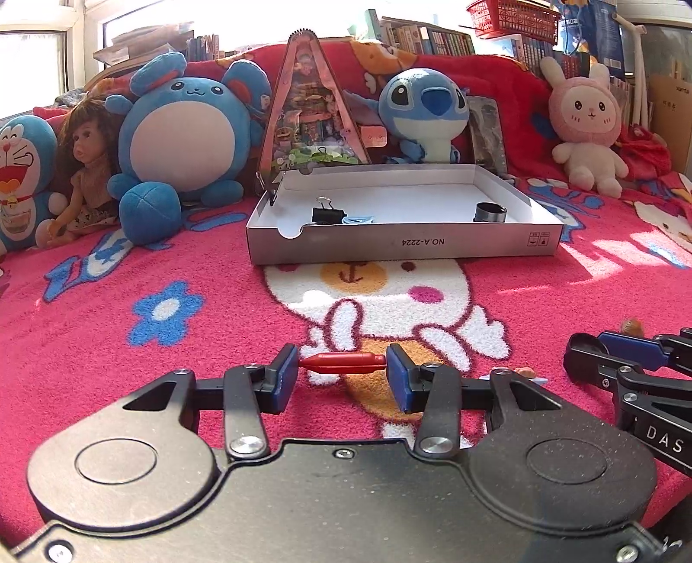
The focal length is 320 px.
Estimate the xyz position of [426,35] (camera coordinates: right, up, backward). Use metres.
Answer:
(0.165, 0.475, -0.505)

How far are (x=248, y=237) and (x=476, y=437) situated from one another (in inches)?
8.53

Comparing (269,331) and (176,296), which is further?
(176,296)

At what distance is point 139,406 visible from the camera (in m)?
0.07

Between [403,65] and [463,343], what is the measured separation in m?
0.50

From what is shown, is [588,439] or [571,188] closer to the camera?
[588,439]

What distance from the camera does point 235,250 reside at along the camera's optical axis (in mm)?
298

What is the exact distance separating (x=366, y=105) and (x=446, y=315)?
39.3 cm

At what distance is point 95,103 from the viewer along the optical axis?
1.024 ft

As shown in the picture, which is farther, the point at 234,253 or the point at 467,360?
the point at 234,253

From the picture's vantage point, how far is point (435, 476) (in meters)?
0.05

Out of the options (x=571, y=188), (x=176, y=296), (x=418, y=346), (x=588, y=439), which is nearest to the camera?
(x=588, y=439)

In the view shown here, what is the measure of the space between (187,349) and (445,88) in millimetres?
451

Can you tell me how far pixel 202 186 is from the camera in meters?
0.41

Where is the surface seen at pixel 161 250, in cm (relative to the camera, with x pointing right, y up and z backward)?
(-19.3, 2.3, -30.4)

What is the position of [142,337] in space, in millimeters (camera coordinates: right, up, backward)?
(-142, -46, -194)

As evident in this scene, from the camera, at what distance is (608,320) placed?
191 millimetres

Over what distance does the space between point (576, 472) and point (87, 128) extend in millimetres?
569

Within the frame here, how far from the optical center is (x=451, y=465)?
53 millimetres

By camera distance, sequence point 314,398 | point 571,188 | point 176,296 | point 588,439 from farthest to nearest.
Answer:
point 571,188
point 176,296
point 314,398
point 588,439

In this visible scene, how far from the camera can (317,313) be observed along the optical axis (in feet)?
0.71

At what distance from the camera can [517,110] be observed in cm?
51.2

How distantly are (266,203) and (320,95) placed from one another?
0.20 m
